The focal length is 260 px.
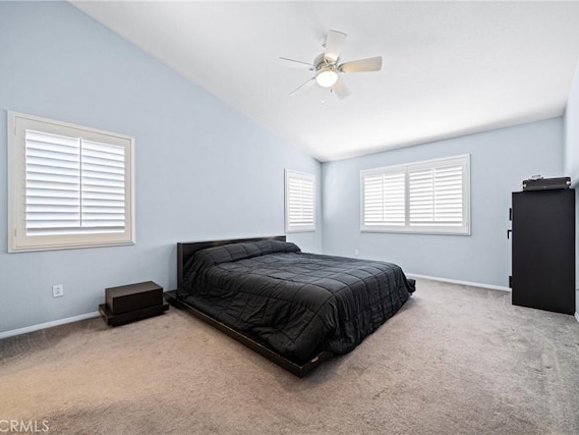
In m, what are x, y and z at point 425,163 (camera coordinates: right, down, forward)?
(2.45, -0.96, 4.63)

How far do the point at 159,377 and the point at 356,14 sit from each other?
3.47 m

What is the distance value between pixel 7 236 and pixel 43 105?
4.49 ft

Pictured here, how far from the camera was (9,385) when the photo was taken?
1844mm

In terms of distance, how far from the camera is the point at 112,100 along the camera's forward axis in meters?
3.24

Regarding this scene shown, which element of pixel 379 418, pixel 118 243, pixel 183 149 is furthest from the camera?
pixel 183 149

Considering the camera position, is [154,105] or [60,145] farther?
[154,105]

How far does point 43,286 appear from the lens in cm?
280

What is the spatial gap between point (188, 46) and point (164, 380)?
11.8 ft

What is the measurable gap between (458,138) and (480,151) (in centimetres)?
42

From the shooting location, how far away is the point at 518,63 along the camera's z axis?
2711mm

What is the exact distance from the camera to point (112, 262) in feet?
10.6

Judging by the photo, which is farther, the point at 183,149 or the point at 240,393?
the point at 183,149

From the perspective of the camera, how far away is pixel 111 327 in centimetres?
279

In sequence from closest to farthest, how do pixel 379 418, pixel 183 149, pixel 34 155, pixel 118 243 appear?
pixel 379 418 → pixel 34 155 → pixel 118 243 → pixel 183 149

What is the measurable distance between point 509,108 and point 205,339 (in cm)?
466

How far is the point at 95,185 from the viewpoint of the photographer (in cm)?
308

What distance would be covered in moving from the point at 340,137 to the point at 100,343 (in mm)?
4488

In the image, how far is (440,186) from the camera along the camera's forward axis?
177 inches

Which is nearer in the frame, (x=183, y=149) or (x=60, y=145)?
(x=60, y=145)

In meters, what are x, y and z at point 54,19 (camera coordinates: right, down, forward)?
(-2.50, -2.10, 2.87)

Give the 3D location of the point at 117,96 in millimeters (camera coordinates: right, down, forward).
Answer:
(-2102, -1484, 3284)

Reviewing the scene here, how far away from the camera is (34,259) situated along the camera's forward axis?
274 cm
